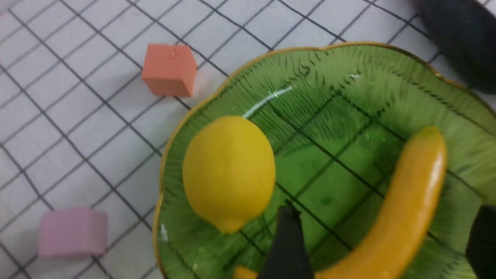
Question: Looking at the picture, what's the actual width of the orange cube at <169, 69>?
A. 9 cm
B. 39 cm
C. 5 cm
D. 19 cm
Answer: C

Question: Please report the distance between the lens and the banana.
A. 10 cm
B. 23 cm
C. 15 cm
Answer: B

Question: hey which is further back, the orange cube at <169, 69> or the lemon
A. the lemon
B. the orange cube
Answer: B

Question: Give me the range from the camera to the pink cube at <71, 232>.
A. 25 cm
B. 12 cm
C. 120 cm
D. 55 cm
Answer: A

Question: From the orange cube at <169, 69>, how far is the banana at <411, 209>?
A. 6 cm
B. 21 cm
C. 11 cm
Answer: B

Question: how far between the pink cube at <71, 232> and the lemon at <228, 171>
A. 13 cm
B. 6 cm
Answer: A

